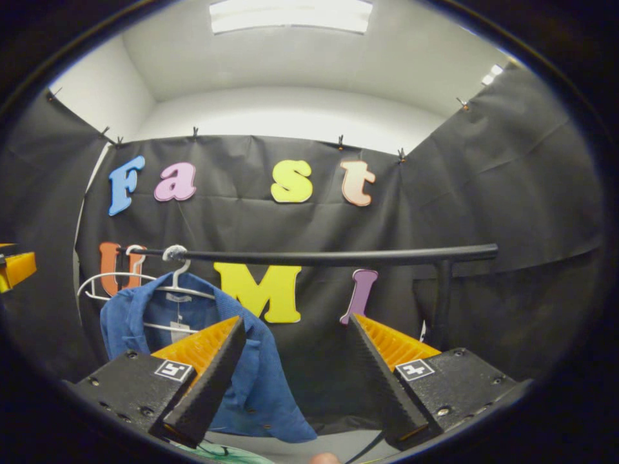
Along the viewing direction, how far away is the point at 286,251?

Its depth is about 841mm.

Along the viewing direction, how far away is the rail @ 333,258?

Its depth is about 211mm.

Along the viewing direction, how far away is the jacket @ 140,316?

Its depth is about 242mm.

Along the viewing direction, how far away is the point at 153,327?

Its depth is about 283mm.

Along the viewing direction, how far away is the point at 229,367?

Its depth is about 92mm.

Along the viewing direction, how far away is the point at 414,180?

Its depth is about 1053mm.

